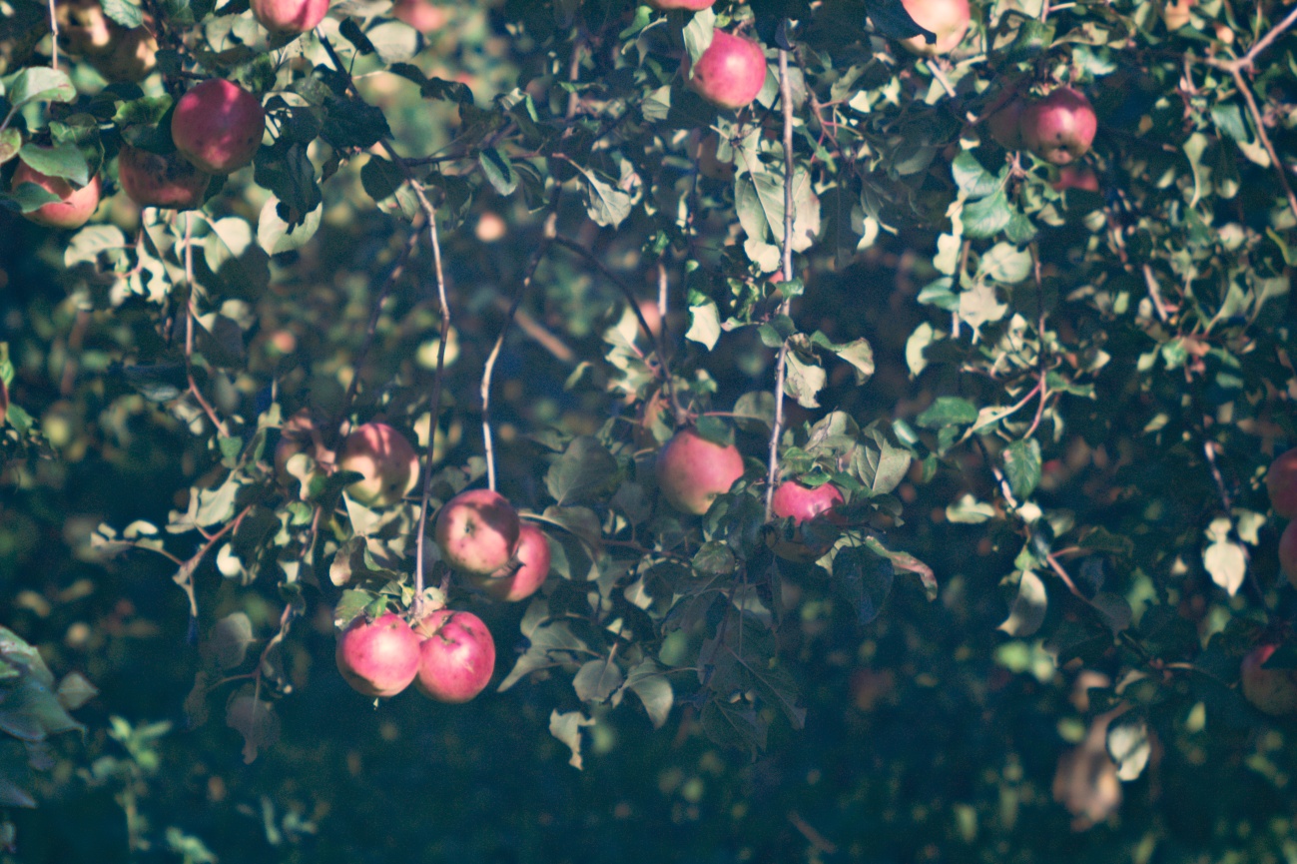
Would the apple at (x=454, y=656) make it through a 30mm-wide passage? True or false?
false
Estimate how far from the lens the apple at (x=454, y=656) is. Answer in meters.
approx. 1.017m
